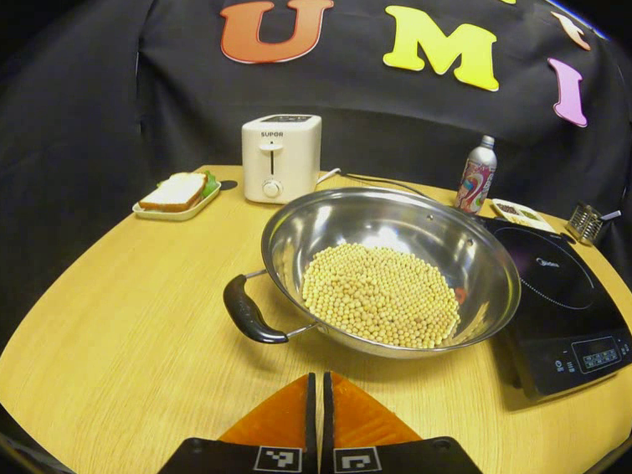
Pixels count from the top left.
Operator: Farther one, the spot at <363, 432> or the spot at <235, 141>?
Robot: spot at <235, 141>
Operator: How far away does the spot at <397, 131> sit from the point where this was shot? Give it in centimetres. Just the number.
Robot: 67.5
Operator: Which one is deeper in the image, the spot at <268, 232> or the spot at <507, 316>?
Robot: spot at <268, 232>
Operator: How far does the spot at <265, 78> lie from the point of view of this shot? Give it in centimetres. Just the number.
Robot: 60.3
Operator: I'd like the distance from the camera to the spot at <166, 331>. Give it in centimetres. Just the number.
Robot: 21.7
